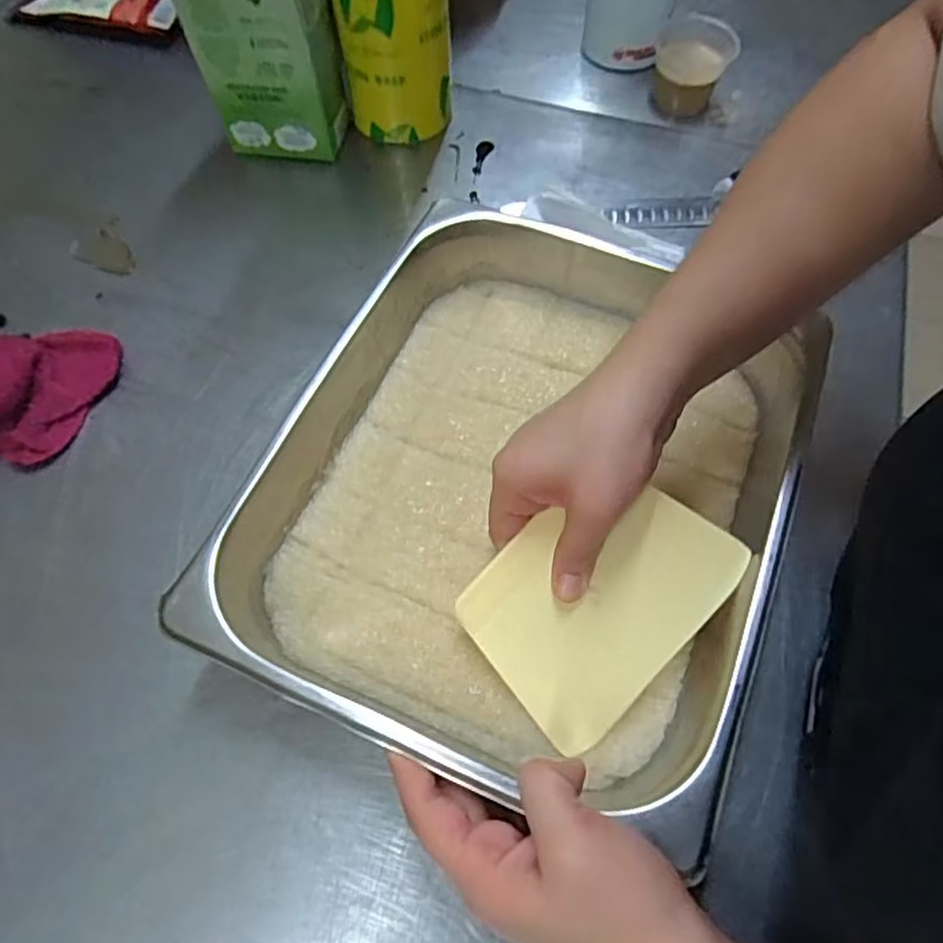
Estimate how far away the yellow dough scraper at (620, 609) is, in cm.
34.0
